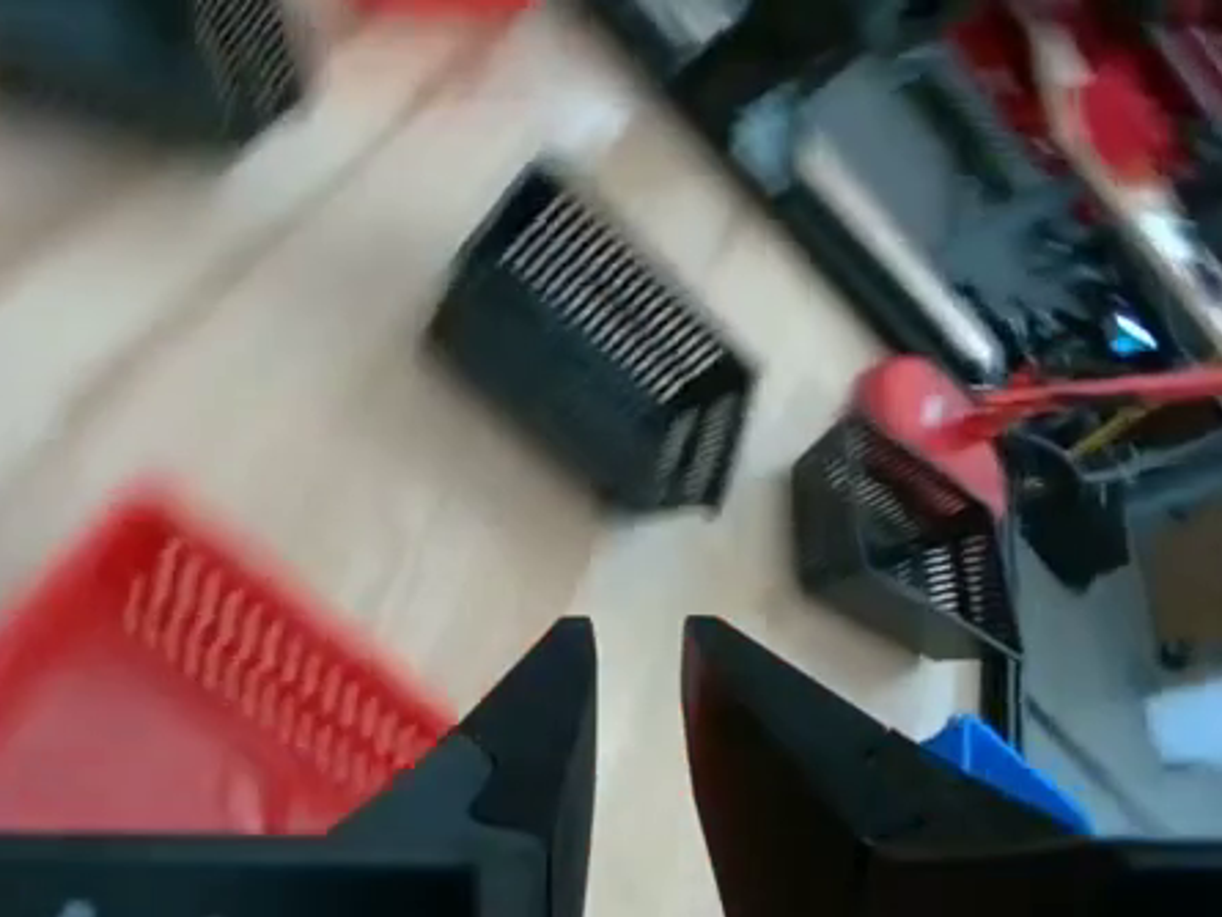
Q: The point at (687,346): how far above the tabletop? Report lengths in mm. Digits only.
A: 34
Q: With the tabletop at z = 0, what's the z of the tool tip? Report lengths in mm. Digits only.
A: 198
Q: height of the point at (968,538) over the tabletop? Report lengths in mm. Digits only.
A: 30
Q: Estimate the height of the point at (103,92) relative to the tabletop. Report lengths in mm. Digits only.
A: 30
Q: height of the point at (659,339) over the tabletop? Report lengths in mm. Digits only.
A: 27
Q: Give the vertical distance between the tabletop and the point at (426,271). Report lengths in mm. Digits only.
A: 0
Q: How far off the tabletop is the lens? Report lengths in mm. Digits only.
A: 276
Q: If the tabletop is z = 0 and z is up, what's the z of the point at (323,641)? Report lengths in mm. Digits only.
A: 53
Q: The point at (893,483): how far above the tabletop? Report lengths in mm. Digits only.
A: 22
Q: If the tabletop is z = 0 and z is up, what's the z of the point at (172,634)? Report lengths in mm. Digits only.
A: 18
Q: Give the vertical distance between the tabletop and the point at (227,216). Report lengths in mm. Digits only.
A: 0
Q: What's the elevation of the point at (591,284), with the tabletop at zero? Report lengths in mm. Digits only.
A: 25
